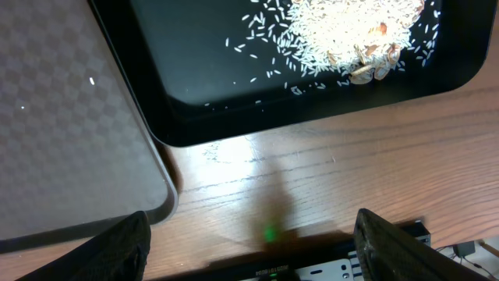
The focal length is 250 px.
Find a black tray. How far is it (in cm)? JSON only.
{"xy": [195, 93], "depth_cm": 24.1}
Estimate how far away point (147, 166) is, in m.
0.279
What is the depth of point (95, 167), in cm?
27.9
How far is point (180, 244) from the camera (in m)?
0.341
